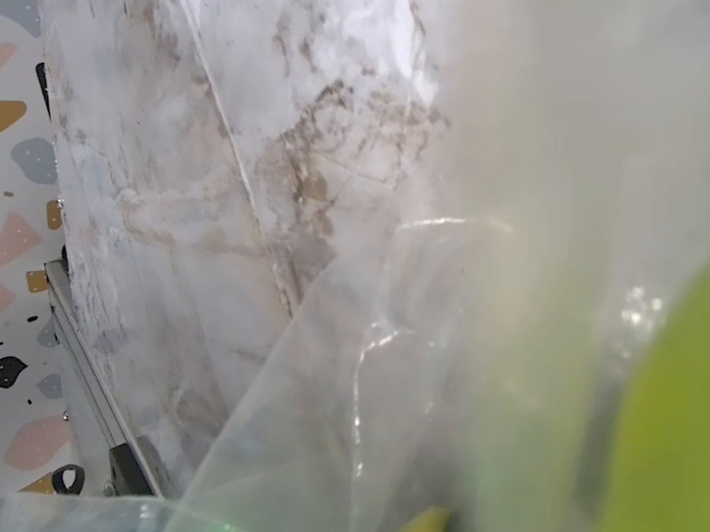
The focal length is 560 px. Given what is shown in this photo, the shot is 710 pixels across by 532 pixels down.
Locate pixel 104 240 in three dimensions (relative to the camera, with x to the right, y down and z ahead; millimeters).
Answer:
(-141, -16, 367)

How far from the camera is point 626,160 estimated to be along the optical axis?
76mm

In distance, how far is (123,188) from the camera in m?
0.310

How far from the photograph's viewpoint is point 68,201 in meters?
0.439

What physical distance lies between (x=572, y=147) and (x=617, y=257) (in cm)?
1.8

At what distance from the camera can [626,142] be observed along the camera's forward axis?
7.5cm

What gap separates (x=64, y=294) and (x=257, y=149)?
1.343ft

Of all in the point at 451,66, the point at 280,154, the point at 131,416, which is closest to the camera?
the point at 451,66

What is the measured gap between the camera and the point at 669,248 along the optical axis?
7.3cm

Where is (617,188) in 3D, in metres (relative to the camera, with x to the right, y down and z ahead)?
(0.040, -0.011, 0.078)

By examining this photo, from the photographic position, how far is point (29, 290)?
22.58 inches

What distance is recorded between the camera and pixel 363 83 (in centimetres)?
12.7

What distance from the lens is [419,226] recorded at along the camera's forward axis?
121 mm

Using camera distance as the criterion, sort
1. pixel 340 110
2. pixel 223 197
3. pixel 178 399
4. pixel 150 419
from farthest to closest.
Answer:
pixel 150 419, pixel 178 399, pixel 223 197, pixel 340 110

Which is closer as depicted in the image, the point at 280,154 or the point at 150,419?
the point at 280,154

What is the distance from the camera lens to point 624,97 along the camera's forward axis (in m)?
0.074

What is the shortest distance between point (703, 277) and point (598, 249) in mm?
17

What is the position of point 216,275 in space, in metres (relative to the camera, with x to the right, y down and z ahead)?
(-0.050, 0.002, 0.228)

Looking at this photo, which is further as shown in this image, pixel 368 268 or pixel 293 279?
pixel 293 279

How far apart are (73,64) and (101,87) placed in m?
0.054
